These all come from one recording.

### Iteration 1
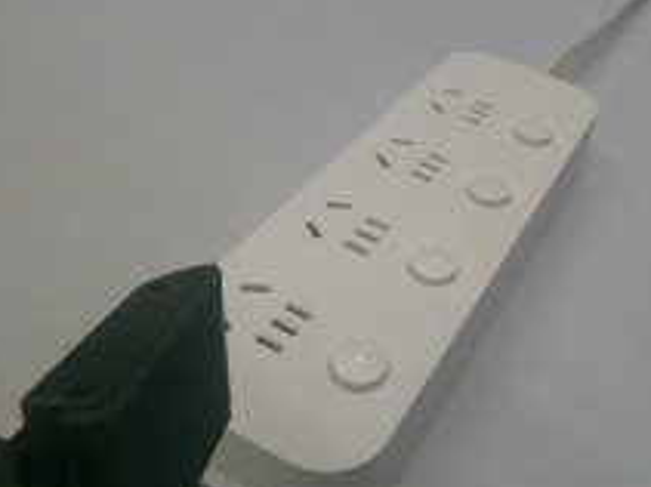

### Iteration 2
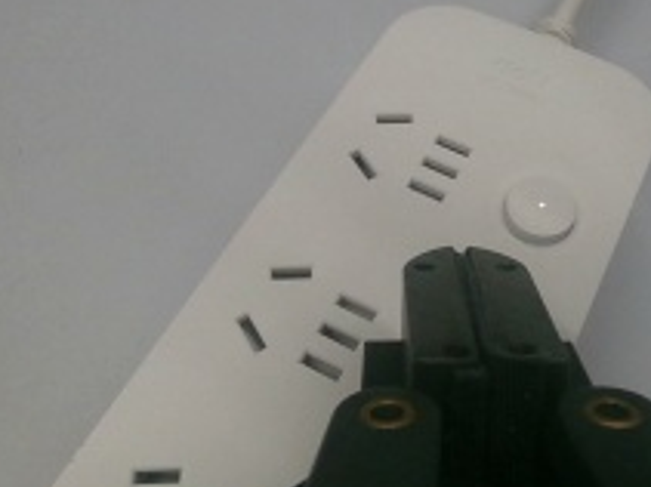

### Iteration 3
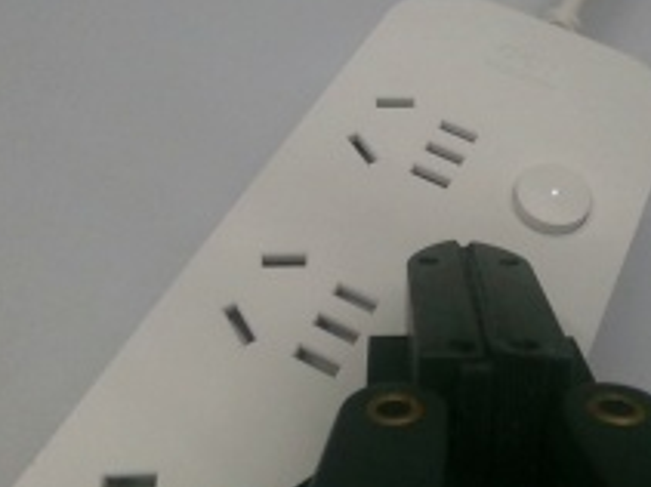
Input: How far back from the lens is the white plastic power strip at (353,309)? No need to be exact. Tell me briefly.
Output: Maybe 4 inches.
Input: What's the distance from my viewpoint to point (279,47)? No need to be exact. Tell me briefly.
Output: Looks like 7 inches.
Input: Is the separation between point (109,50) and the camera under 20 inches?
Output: yes
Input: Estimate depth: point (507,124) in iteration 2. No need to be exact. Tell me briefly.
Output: The camera is 6 inches from point (507,124) in iteration 2.
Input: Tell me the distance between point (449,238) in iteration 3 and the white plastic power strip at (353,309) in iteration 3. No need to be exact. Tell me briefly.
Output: Close to 1 inch.
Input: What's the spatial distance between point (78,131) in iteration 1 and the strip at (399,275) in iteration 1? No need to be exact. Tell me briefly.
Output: Straight line: 6 inches.
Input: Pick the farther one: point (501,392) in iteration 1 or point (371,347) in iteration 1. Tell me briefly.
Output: point (501,392) in iteration 1
